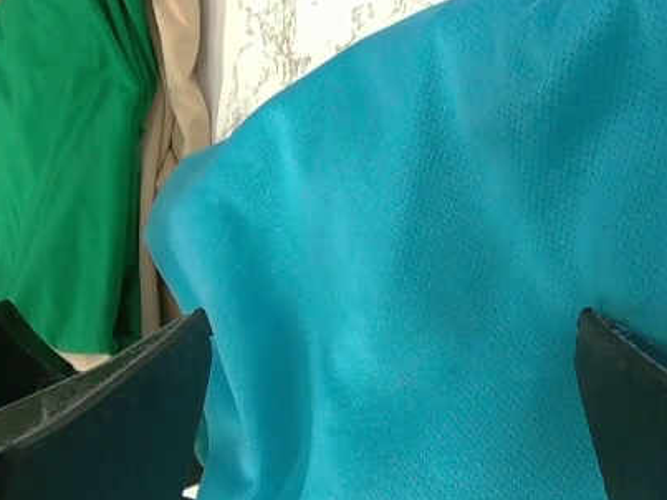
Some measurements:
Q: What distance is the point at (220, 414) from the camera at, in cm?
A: 21.8 cm
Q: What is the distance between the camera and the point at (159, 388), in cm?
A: 12.2 cm
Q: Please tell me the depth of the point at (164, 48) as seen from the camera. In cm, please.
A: 30.9 cm
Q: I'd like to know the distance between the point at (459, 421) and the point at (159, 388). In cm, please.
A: 7.9 cm
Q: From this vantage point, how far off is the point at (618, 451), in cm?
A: 11.7 cm
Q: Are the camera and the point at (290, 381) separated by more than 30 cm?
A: No
